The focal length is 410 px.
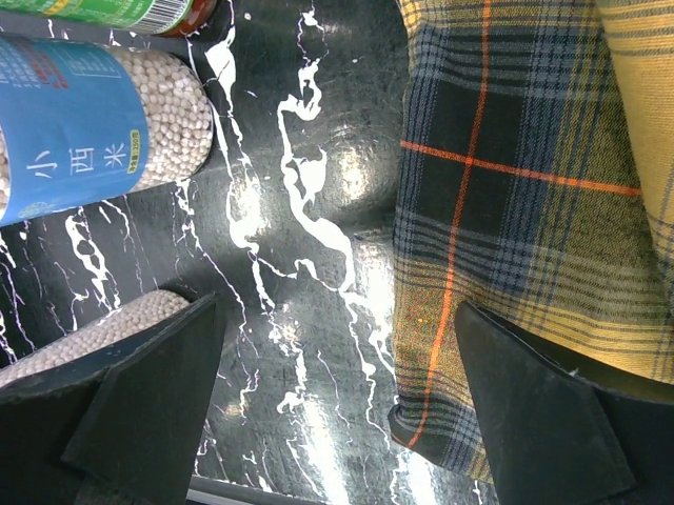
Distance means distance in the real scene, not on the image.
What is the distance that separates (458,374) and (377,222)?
0.068 meters

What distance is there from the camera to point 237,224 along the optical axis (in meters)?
0.205

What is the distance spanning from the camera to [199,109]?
0.181 meters

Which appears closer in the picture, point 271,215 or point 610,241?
point 610,241

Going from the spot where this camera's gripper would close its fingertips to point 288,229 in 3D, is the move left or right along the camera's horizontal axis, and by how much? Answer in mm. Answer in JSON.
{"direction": "left", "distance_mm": 23}

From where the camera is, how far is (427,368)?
0.525ft

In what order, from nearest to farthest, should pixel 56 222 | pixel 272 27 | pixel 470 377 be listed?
1. pixel 470 377
2. pixel 272 27
3. pixel 56 222

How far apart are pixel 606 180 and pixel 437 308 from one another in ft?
0.212

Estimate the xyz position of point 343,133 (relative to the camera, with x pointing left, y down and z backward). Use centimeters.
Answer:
(-0.1, -5.0, -16.7)

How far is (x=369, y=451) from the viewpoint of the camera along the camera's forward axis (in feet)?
0.738

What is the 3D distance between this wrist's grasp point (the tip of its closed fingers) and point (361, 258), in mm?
41

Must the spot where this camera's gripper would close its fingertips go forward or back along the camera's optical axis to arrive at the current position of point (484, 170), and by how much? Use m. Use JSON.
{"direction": "back", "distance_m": 0.022}

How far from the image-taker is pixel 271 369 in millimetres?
232

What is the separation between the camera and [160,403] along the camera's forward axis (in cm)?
9.8

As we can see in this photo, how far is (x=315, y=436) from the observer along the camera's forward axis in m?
0.238

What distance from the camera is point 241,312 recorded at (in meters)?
0.226

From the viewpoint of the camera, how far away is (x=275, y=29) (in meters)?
0.164

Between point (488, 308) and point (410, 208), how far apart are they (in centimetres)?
4.2

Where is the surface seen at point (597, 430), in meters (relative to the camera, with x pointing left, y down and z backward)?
(-0.042, 0.029, -0.067)

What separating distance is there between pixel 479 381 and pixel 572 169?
0.067m

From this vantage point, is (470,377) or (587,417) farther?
(470,377)

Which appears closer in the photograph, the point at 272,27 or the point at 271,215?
the point at 272,27

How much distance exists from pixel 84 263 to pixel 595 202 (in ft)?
0.931

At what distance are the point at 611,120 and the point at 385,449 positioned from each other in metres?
0.185

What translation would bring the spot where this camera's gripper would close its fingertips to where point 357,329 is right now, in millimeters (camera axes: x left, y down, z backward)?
(-10, 16, -50)

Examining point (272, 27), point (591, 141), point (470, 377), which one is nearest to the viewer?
point (591, 141)

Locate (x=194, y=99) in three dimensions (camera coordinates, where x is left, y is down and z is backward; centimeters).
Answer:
(6.4, -6.9, -17.9)
